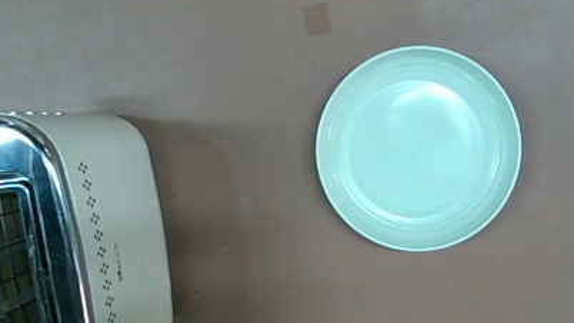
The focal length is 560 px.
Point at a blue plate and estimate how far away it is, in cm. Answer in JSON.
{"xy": [419, 145], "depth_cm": 55.7}
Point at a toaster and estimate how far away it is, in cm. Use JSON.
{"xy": [47, 195], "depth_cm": 38.6}
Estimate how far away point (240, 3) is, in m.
0.549
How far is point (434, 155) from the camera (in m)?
0.558
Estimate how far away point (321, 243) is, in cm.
57.6
